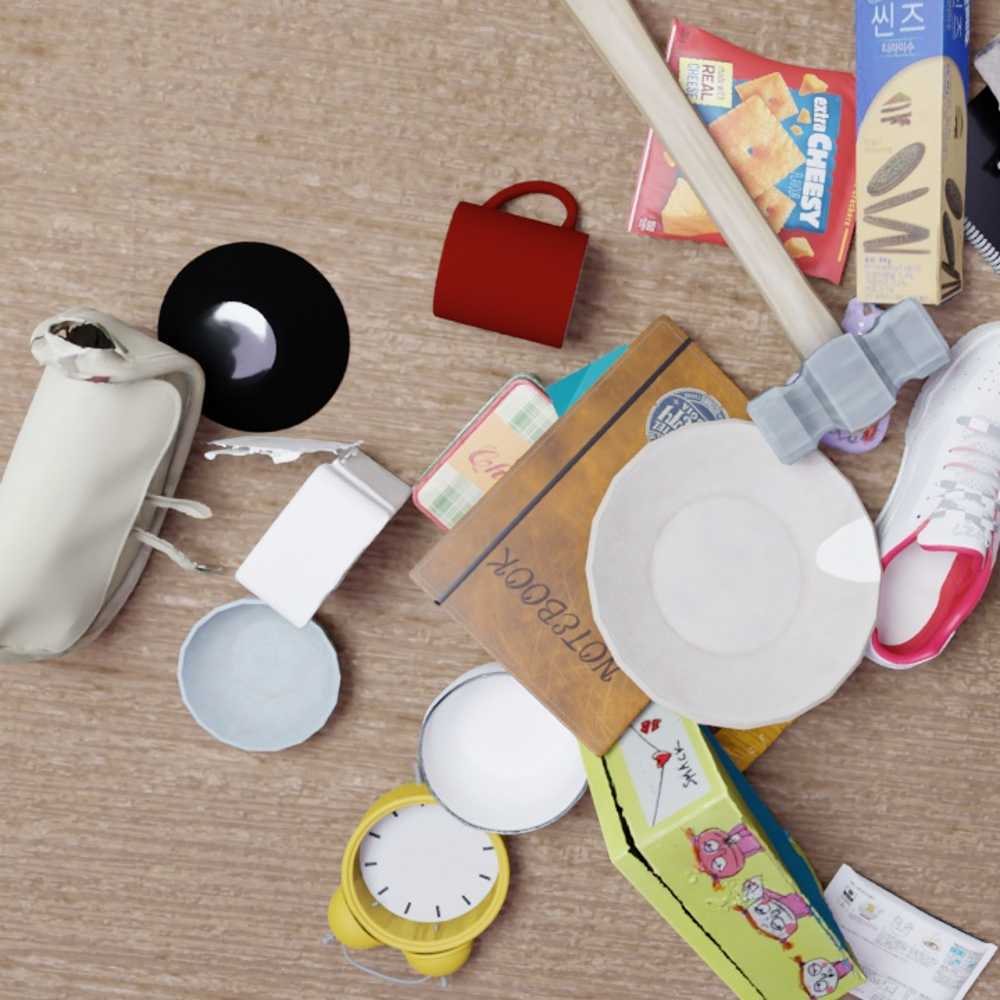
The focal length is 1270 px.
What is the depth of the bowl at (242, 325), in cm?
80.5
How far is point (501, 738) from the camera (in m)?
0.828
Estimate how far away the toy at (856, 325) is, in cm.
82.7
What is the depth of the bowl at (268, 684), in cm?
85.8
